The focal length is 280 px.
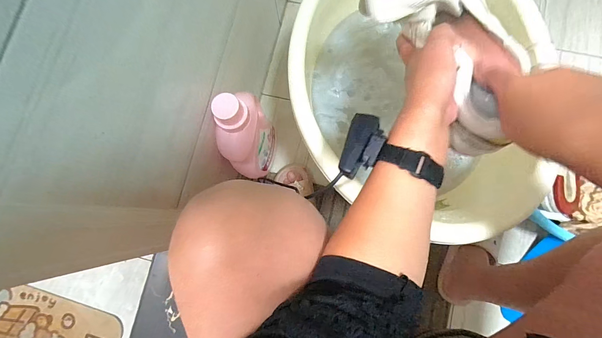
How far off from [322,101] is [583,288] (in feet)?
1.512

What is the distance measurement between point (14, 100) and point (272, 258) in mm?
228

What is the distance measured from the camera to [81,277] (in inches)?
27.24

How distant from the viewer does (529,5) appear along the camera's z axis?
0.454 meters

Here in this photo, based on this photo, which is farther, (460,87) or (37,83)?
(460,87)

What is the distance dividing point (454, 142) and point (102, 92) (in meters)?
0.400

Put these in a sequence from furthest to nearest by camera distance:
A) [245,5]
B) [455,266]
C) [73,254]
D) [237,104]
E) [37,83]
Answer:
[455,266], [245,5], [237,104], [73,254], [37,83]

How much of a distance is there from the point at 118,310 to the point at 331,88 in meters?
0.698

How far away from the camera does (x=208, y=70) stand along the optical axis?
0.475 m

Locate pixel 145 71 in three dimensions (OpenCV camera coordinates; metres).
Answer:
(-0.187, -0.117, 0.340)

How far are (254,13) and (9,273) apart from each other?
617 mm

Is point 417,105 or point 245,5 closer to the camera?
point 417,105

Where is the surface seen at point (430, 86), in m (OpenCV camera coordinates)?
(0.133, -0.085, 0.292)

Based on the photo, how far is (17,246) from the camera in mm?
200

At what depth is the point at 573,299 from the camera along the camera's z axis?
33.9 cm

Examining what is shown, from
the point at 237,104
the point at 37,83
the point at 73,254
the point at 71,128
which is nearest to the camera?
the point at 37,83

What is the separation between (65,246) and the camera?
27.5 centimetres

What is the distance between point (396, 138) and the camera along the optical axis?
0.286 meters

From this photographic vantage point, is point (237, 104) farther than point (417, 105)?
Yes

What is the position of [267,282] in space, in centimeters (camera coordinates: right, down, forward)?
(-2.9, 9.8, 24.5)

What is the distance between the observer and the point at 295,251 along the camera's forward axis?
27.2 cm

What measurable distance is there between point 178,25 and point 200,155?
0.688 feet

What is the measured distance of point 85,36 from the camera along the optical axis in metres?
0.266
